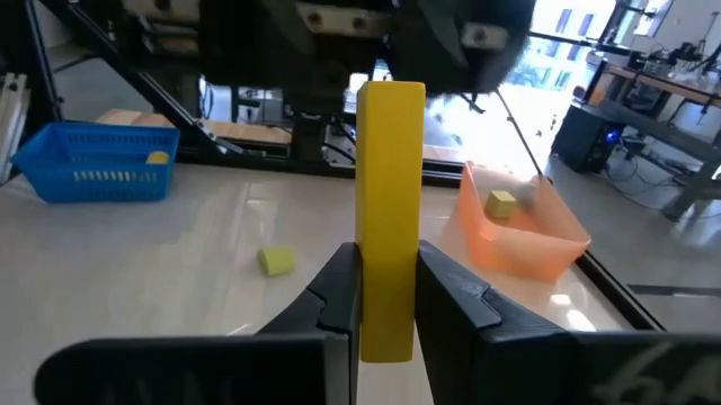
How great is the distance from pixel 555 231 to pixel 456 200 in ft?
0.485

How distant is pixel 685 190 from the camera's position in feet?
8.503

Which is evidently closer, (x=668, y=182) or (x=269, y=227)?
(x=269, y=227)

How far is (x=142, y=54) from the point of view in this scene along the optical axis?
0.156 meters

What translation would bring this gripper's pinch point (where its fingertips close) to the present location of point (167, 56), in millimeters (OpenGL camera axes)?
(-94, 81, -49)

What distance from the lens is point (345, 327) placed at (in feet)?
0.201

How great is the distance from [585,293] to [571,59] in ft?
13.905

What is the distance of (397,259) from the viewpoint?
94mm

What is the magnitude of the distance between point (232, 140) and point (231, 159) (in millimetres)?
64

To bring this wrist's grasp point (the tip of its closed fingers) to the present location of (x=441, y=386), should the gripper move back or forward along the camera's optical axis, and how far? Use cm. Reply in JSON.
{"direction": "back", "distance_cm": 3.4}

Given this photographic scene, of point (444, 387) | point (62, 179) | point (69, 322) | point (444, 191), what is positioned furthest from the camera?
point (444, 191)

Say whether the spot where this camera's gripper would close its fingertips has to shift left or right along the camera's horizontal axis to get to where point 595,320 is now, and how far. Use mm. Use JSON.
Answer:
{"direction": "right", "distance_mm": 249}

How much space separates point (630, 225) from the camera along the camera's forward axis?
2378 millimetres

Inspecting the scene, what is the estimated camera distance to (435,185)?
0.601 m

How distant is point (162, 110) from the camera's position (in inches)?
19.41

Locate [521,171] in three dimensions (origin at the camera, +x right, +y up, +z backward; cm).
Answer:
(25.3, 4.3, -56.7)

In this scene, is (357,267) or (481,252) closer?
(357,267)

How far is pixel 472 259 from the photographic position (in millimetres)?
445

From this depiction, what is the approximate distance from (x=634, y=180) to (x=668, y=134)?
42.5cm

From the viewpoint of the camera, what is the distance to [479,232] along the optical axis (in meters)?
0.424

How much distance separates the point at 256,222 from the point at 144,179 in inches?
5.43

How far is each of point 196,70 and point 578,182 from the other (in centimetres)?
326.6

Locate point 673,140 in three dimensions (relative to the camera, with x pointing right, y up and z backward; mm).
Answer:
(2382, 448, -2733)

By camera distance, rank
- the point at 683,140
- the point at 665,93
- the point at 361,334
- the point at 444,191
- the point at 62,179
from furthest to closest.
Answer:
1. the point at 665,93
2. the point at 683,140
3. the point at 444,191
4. the point at 62,179
5. the point at 361,334

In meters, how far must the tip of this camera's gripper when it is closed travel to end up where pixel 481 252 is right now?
0.353

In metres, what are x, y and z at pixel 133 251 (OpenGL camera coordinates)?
(-0.228, -0.053, -0.369)

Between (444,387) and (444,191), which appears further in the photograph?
(444,191)
